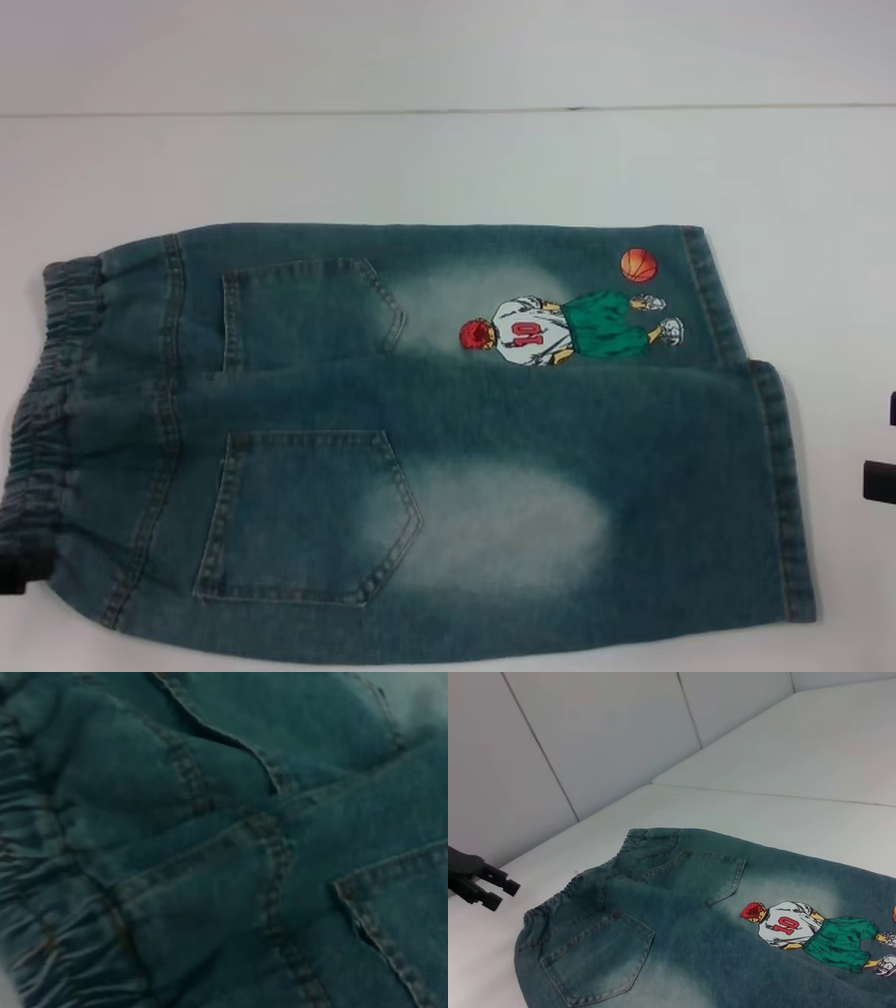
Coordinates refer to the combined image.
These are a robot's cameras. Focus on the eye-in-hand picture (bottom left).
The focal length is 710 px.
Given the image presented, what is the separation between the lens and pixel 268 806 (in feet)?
1.015

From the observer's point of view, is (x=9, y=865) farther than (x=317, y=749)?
No

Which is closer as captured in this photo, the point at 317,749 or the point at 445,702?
the point at 317,749

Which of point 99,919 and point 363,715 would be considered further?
point 363,715

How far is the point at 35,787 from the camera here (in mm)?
279

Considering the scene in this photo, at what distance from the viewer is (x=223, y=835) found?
0.288 m

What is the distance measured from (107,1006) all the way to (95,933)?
0.085 feet

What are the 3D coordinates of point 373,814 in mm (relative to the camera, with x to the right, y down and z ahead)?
(70, -12, 335)

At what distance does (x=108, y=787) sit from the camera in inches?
11.26

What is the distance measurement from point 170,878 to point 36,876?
0.050 meters

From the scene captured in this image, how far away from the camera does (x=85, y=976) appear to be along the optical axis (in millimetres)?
245

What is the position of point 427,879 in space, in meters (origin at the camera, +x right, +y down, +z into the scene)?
(0.093, 0.018, 0.332)

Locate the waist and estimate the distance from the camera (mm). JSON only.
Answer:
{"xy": [4, 859], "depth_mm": 260}

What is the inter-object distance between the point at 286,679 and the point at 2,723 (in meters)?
0.162

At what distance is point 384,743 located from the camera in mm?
389

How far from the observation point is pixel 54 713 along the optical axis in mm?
295

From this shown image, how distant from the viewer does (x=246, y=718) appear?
35.2cm

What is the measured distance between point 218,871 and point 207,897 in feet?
0.041
